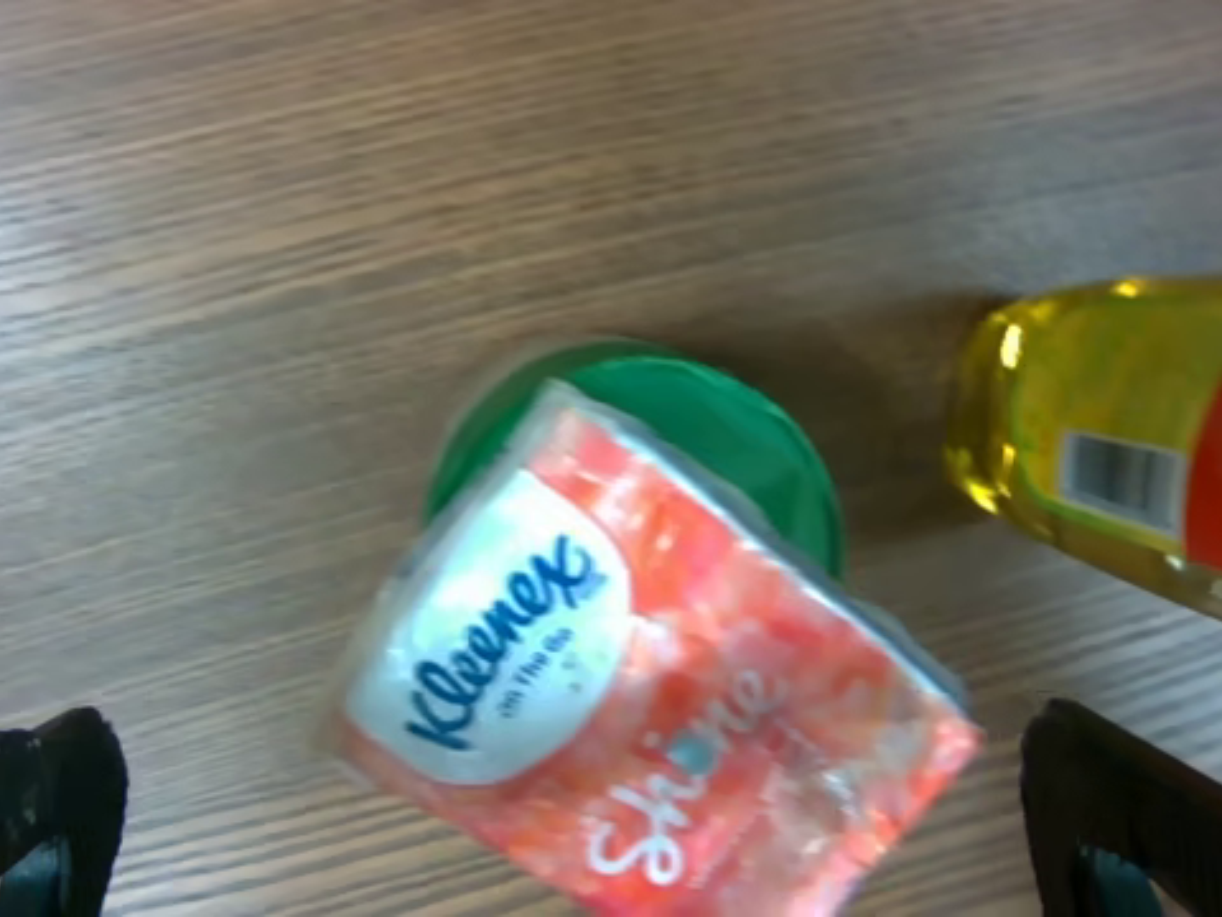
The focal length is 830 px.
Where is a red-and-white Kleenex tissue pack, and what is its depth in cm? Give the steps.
Position in the image: (642, 676)
Opposite edges: (515, 860), (780, 547)
Span in the image = sqrt((780 - 515)^2 + (860 - 547)^2) = 410 px
Actual span ≈ 5.1 cm
Distance = focal length * actual span / span in the image = 830 * 5.1 / 410 = 10.3 cm
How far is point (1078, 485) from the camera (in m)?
0.174
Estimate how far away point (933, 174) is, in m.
0.208
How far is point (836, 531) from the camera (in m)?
0.130
